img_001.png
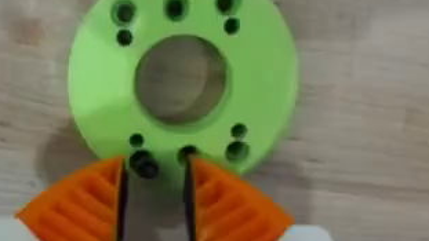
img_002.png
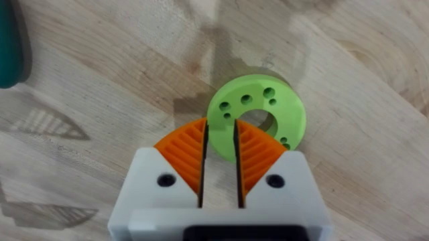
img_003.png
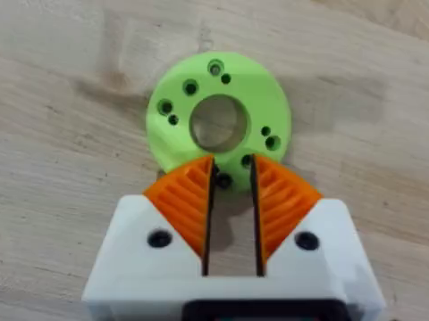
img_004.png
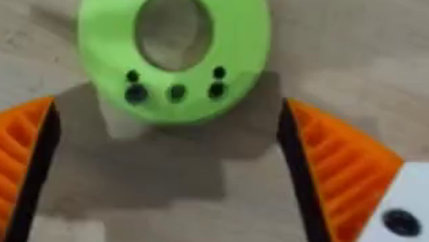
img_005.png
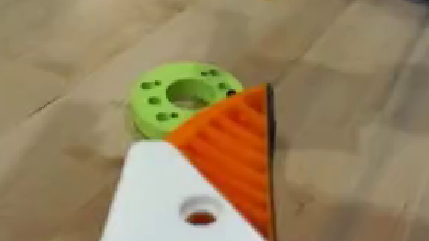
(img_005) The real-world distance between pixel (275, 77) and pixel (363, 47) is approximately 11.5 cm.
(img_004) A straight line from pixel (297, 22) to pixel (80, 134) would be 12.1 cm long.
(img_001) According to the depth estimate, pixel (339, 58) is 22.0 cm from the camera.
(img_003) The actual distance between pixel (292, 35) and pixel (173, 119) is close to 9.6 cm.
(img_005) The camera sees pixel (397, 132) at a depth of 42.6 cm.
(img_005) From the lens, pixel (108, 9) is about 53.9 cm away.
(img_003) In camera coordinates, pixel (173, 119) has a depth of 20.0 cm.
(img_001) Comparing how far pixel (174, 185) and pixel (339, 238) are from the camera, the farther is pixel (339, 238).
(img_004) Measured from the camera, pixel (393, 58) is 25.4 cm away.
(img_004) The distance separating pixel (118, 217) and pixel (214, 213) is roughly 4.9 cm.
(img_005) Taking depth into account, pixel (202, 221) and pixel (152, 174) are 1.6 cm apart.
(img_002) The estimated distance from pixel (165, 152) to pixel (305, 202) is 9.0 cm.
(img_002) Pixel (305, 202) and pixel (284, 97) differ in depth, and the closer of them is pixel (305, 202).
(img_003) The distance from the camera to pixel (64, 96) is 21.0 cm.
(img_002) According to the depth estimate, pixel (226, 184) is 27.1 cm from the camera.
